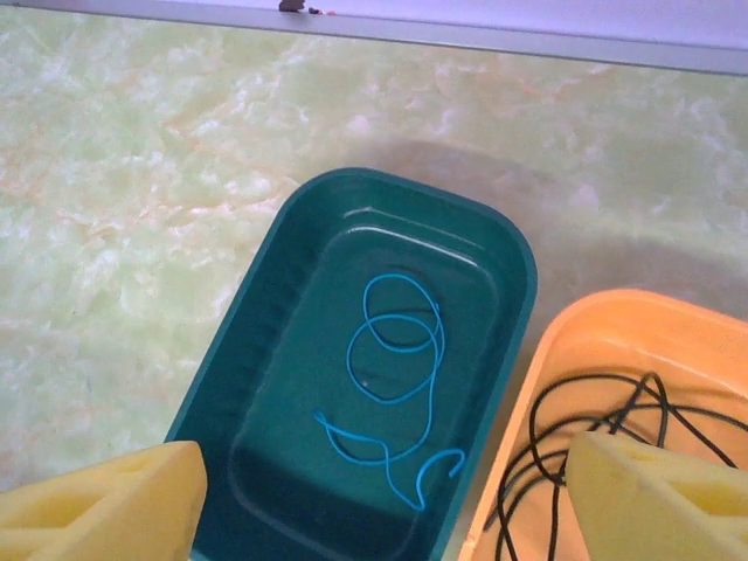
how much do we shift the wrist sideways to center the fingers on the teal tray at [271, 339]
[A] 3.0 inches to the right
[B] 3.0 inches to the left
[B] 3.0 inches to the left
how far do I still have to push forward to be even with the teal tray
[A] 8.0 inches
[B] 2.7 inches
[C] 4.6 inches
[A] 8.0 inches
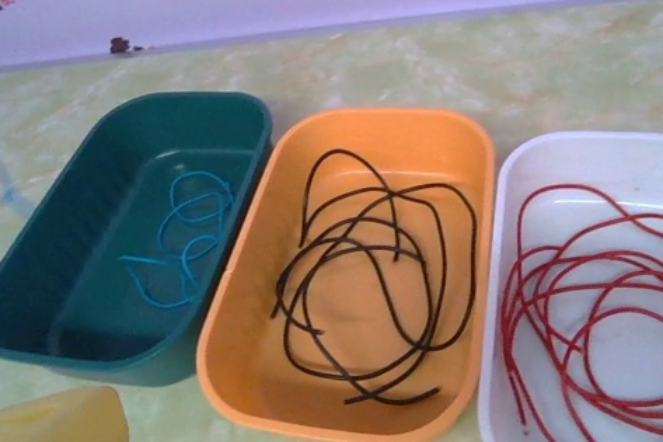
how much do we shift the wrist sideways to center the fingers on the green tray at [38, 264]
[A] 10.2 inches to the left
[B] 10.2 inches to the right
[A] 10.2 inches to the left
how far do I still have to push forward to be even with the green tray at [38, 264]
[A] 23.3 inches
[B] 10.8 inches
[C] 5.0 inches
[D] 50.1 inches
[B] 10.8 inches
